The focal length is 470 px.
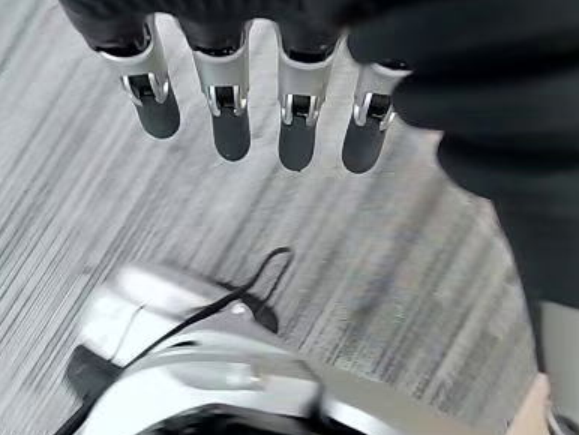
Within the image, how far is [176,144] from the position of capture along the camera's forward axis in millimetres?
626

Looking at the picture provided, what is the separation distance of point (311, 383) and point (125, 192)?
0.55 m

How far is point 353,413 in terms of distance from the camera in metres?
0.10

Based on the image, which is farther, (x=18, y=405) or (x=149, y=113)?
(x=18, y=405)

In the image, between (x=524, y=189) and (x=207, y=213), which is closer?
(x=524, y=189)

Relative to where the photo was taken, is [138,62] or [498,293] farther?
[498,293]

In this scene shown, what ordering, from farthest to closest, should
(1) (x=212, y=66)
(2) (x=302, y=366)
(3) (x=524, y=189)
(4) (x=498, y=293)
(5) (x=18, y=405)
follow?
(4) (x=498, y=293) > (5) (x=18, y=405) > (1) (x=212, y=66) > (2) (x=302, y=366) > (3) (x=524, y=189)

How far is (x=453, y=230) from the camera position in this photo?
67.7 centimetres

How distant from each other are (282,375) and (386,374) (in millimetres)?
561

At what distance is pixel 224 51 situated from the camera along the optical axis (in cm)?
15.8

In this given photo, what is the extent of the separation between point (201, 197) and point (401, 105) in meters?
0.57

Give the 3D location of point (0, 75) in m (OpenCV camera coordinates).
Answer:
(-0.369, -0.179, 0.599)

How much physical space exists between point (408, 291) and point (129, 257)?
0.39 metres

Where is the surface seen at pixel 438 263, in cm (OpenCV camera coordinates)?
(20.9, 6.7, 66.7)

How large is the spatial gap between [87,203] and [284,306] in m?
0.29

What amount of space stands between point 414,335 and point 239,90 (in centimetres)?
54.6

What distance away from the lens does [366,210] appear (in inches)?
25.96

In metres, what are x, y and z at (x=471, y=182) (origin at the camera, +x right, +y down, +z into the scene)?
(0.024, -0.004, 0.064)

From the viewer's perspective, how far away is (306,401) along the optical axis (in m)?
0.11

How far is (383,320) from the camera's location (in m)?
0.64

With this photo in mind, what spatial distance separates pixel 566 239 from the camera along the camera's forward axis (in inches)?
2.27

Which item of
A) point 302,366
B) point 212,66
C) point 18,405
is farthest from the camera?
point 18,405

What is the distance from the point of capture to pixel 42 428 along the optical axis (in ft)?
1.81
